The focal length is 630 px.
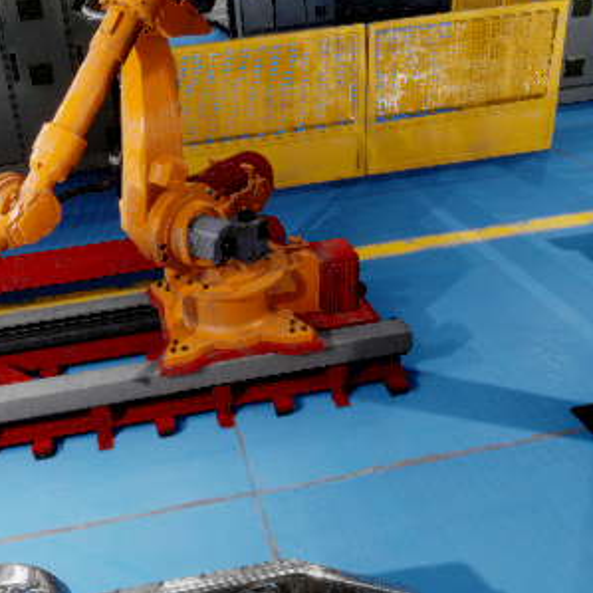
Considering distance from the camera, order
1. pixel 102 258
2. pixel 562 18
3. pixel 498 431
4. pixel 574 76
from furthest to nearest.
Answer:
1. pixel 574 76
2. pixel 562 18
3. pixel 102 258
4. pixel 498 431

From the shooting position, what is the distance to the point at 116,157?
3.18 meters

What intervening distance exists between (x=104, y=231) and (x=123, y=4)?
348 centimetres

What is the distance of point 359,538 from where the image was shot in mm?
3065

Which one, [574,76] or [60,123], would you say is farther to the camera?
[574,76]

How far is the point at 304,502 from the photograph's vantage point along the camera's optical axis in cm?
321

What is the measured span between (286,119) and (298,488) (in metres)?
3.73

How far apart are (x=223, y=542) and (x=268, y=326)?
106cm

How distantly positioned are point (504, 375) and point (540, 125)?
151 inches

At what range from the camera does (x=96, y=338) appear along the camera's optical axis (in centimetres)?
383

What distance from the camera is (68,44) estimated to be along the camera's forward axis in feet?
19.9

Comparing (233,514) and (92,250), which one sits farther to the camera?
(92,250)

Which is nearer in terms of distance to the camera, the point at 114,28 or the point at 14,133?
the point at 114,28

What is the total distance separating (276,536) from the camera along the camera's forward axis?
3052 millimetres

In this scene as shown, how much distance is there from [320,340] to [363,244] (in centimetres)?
194

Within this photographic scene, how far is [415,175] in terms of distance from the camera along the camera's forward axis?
21.2ft

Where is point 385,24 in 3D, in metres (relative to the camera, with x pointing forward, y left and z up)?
(5.74, -0.81, 2.52)

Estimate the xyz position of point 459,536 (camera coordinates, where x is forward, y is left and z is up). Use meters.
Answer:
(3.10, -0.65, -0.97)

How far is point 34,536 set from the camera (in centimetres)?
298

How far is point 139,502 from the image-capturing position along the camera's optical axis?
3160mm

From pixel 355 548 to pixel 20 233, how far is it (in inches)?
76.6

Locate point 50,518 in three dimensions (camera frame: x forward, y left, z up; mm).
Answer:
(3064, 1174, -1027)

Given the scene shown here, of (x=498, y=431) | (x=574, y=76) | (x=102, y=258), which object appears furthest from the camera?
(x=574, y=76)
